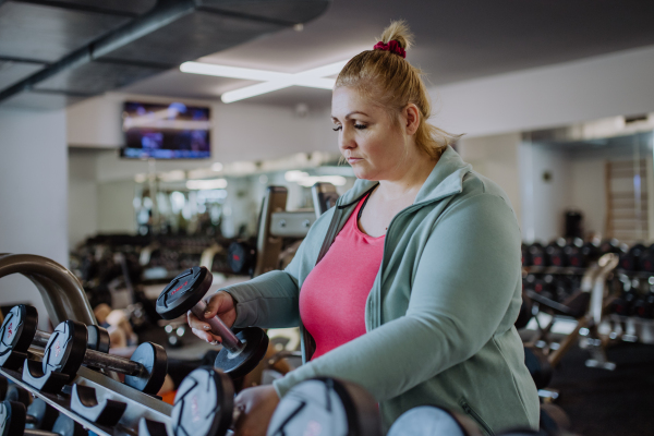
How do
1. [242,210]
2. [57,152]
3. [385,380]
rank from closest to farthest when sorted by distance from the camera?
[385,380]
[57,152]
[242,210]

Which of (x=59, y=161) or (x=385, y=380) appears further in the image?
(x=59, y=161)

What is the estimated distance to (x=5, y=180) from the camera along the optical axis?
5.01 meters

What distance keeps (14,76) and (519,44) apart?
4.25 meters

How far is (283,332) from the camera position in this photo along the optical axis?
427cm

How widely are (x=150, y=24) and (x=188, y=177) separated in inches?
206

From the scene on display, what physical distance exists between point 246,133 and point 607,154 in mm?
4633

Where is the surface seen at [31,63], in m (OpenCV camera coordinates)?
(-1.91, -1.00, 3.59)

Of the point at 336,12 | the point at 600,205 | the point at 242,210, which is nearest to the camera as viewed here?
the point at 336,12

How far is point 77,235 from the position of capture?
8500 millimetres

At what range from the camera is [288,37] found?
495 centimetres

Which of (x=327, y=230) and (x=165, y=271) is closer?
(x=327, y=230)

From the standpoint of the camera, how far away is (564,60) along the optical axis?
586 cm

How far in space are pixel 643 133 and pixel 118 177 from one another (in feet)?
21.8

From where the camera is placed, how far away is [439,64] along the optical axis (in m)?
5.97

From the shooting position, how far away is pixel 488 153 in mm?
6719

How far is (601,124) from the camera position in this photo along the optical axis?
581cm

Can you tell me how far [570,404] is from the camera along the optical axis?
3.80 metres

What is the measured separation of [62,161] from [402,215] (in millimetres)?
5072

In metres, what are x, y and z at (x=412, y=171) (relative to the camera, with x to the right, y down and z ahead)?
(0.18, -0.10, 1.17)

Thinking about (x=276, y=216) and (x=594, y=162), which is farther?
(x=594, y=162)

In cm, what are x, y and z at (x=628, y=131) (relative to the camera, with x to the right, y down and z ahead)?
(307, -88, 566)

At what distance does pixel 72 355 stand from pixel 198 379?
45 centimetres
